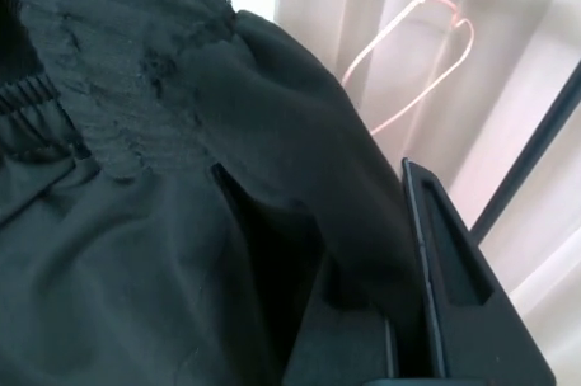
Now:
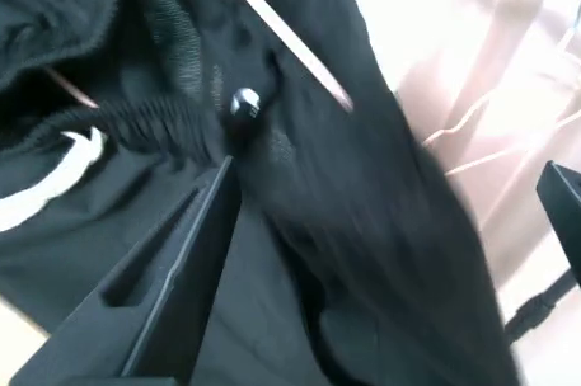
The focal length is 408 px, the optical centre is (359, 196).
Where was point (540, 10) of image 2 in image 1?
out of view
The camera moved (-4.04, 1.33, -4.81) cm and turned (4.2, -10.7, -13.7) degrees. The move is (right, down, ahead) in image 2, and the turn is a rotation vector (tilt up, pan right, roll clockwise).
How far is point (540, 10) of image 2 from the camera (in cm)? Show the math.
Match in image 1: out of view, so can't triangulate
Depth by eye ≈ 57.6 cm
